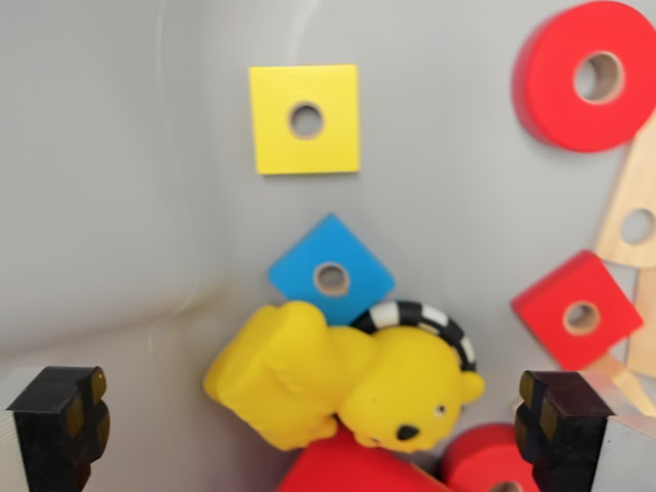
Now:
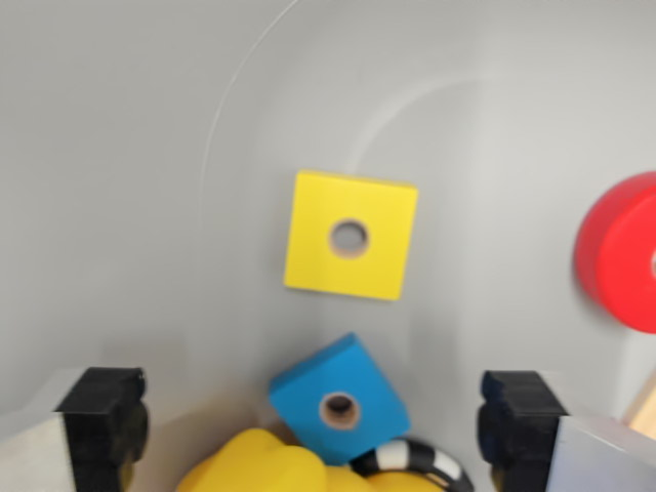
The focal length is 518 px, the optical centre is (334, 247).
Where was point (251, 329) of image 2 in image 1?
[243, 222]
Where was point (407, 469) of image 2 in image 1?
[400, 324]
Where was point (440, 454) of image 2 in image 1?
[427, 307]
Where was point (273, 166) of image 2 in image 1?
[229, 71]
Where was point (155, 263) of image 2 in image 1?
[150, 177]
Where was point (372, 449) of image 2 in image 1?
[366, 310]
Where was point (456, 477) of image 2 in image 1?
[444, 323]
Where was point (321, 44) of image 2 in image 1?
out of view
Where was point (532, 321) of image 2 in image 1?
[491, 172]
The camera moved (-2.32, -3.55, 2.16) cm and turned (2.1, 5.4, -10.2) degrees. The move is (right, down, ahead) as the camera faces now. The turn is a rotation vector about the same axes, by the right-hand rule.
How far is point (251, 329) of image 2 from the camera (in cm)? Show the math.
Same point in image 1: (243, 222)
Lens distortion: small
Without the rotation = (243, 222) rotated by (-2.1, -5.4, 10.2) degrees = (196, 220)
Shift in y = 220 − 329 = -109 px
Pixels from centre = 220 − 247 = -27 px
Depth = (focal length × move down − pixels from centre × move ahead) / shift = (518 × (-3.55) − (-27) × 2.16) / (-109) = (-1838.9 − (-58.32)) / (-109) = -1780.58 / (-109) = 16.3 cm
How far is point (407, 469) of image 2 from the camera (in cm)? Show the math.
Same point in image 1: (400, 324)
Lens distortion: small
Without the rotation = (400, 324) rotated by (-2.1, -5.4, 10.2) degrees = (335, 349)
Shift in y = 349 − 469 = -120 px
Pixels from centre = 349 − 247 = 102 px
Depth = (focal length × move down − pixels from centre × move ahead) / shift = (518 × (-3.55) − 102 × 2.16) / (-120) = (-1838.9 − 220.32) / (-120) = -2059.22 / (-120) = 17.2 cm
